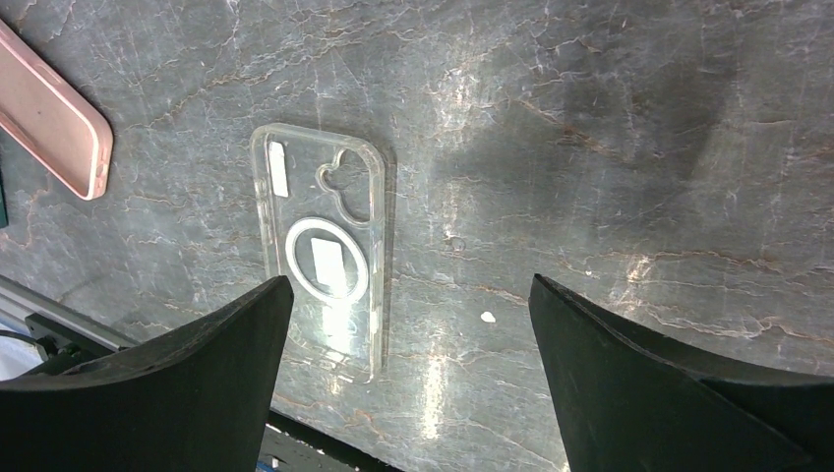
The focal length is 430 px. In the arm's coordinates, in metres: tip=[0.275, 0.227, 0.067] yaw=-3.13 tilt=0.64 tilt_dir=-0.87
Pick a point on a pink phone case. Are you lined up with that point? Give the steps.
Pink phone case: at (56, 125)
Where the gripper would land, going straight down: (464, 229)
Error right in the picture ≈ -0.305 m
Error up in the picture ≈ 0.032 m
Picture right, in the arm's axes = (cos(yaw), sin(yaw)) = (cos(-3.13), sin(-3.13)) = (-1.000, -0.012)
Picture up, in the arm's axes = (-sin(yaw), cos(yaw)) = (0.012, -1.000)
Move = error right × picture right + error up × picture up = -0.305 × (-1.000, -0.012) + 0.032 × (0.012, -1.000) = (0.305, -0.028) m
New position = tip + move = (0.275, 0.227) + (0.305, -0.028) = (0.580, 0.199) m
Distance to move = √(0.305² + (-0.028)²) = 0.306 m
Lined up (within 0.02 m)? 0.306 ≥ 0.02, so no
